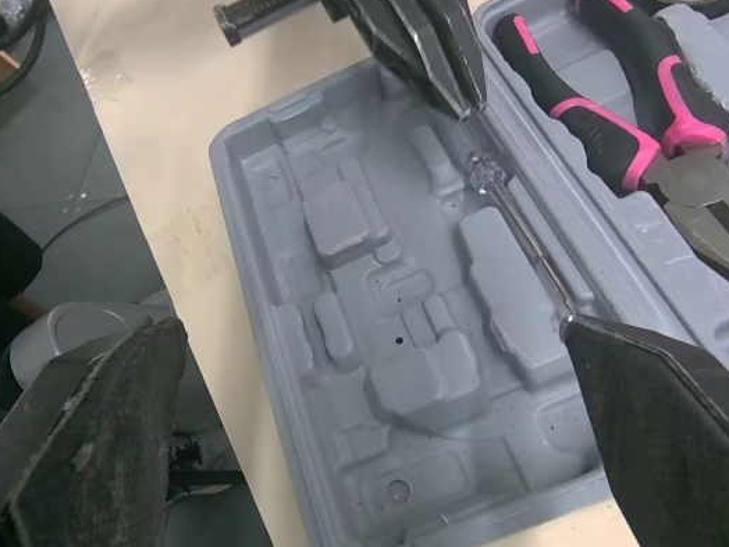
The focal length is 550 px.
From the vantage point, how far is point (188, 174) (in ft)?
0.96

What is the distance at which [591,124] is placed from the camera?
20.7 centimetres

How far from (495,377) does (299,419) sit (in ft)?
0.23

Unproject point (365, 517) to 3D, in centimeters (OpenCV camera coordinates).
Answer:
(0.0, 8.0, 17.9)

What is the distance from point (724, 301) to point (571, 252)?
4.7 cm

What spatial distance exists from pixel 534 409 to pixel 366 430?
5.7cm

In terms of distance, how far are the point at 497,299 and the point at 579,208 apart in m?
0.04

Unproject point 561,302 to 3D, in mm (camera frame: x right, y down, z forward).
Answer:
(65, 10, 185)

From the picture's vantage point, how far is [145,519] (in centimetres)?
7.3

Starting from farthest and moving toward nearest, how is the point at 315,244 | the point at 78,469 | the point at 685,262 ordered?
the point at 315,244 → the point at 685,262 → the point at 78,469

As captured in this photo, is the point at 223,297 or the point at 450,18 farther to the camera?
the point at 223,297

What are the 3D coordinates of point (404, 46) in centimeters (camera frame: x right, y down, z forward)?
(1.4, -8.0, 19.5)

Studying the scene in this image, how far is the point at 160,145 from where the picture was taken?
311mm

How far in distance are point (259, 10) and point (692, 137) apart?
0.543 feet

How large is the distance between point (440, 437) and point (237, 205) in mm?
125

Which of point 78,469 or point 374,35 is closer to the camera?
point 78,469

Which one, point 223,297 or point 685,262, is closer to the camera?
point 685,262

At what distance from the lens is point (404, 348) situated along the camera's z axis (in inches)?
7.97

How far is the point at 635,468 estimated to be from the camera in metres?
0.08

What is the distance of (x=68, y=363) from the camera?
0.07m

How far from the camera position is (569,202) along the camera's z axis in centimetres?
19.3

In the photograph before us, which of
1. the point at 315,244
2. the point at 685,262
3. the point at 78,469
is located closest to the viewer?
the point at 78,469

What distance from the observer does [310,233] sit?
22.6 centimetres
